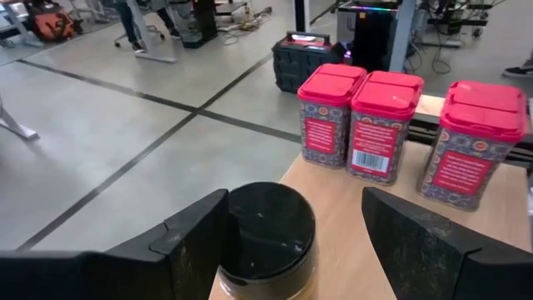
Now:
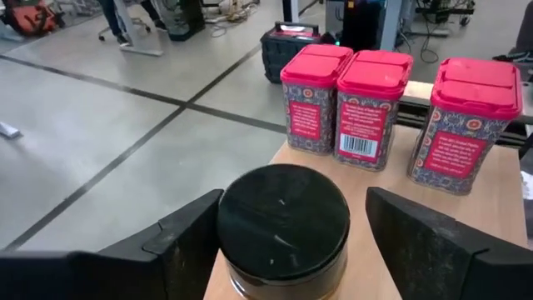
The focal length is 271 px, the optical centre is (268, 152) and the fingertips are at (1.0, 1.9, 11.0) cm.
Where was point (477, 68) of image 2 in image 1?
[485, 92]
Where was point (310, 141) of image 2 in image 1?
[324, 155]
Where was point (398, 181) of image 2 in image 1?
[408, 195]
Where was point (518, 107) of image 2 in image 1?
[522, 132]
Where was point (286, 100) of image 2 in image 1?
[302, 116]
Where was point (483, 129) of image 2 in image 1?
[489, 150]
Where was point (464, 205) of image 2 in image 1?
[471, 220]
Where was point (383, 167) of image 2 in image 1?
[394, 181]
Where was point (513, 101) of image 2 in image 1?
[517, 125]
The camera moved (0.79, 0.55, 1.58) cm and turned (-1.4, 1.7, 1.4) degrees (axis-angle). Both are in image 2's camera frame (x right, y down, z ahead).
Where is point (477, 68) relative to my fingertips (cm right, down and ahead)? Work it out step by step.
In image 1: (485, 92)
Lens distortion: small
Without the rotation = (485, 92) rotated by (1.4, -1.7, -1.4) degrees = (472, 81)
Shift in y = 81 − 68 = 13 px
Pixels from centre = 81 − 152 = -71 px
Depth = (focal length × move down − pixels from centre × move ahead) ÷ shift = (271 × 0.55 − (-71) × 1.58) ÷ 13 = (149.05 − (-112.18)) ÷ 13 = 261.23 ÷ 13 = 20.1 cm
Right of the camera ≈ 15.8 cm
Down from the camera ≈ -6.3 cm
Offset = (right, down, depth) − fingertips = (15.8, -6.3, 20.1) − (1.0, 1.9, 11.0) = (14.8, -8.2, 9.1) cm
Between the fingers? no
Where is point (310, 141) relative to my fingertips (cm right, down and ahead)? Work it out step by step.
In image 1: (324, 155)
Lens distortion: small
Without the rotation = (324, 155) rotated by (1.4, -1.7, -1.4) degrees = (316, 147)
Shift in x = 316 − 310 = 6 px, too small to triangulate
Depth ≈ 25.6 cm
Right of the camera = (x − centre x) × depth ÷ focal length = (310 − 268) × 25.6 ÷ 271 = 4.0 cm
Down from the camera = (y − centre y) × depth ÷ focal length = (141 − 152) × 25.6 ÷ 271 = -1.0 cm
Offset = (right, down, depth) − fingertips = (4.0, -1.0, 25.6) − (1.0, 1.9, 11.0) = (3.0, -2.9, 14.6) cm
Between the fingers? no
